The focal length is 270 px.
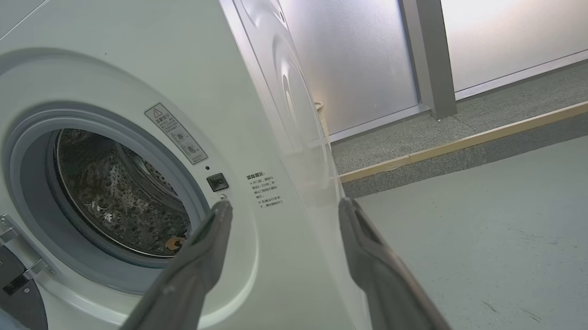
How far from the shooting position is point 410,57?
1.126 m

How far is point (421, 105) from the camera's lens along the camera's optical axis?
1.166 m

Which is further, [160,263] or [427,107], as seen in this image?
[427,107]

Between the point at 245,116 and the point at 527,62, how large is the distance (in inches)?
51.30

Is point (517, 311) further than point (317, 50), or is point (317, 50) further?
point (317, 50)

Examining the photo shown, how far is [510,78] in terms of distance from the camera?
42.40 inches

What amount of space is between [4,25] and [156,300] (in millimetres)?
412

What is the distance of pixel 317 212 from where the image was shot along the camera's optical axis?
384 mm

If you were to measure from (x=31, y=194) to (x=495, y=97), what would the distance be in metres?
1.425

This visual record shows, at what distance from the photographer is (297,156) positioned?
0.364 metres

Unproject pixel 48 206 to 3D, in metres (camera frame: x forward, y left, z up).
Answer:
(0.426, 0.410, -0.069)

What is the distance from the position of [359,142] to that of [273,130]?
925mm

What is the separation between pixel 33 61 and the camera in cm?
28.9

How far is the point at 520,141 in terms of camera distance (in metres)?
0.918

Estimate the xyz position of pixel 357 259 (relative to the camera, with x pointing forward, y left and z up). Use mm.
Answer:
(85, -20, -30)

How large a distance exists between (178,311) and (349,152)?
3.602 feet

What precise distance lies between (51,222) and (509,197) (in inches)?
43.21

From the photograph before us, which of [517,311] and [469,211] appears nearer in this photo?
[517,311]

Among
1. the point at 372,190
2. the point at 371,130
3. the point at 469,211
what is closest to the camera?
the point at 469,211

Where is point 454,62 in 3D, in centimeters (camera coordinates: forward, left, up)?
(109.3, -63.8, 40.7)

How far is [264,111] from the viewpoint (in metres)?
0.279

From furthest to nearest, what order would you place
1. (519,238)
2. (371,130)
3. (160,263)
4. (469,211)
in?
(371,130) > (469,211) > (519,238) > (160,263)

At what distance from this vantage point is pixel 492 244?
67.9cm
